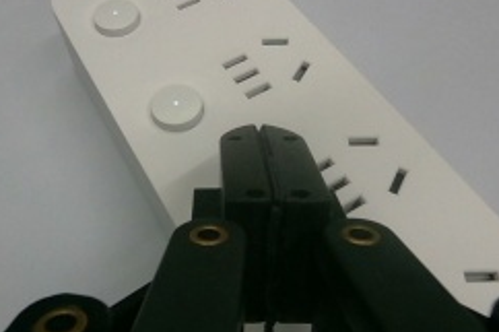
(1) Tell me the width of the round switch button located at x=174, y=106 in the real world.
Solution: roughly 1.4 cm
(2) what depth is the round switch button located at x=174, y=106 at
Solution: roughly 12.2 cm
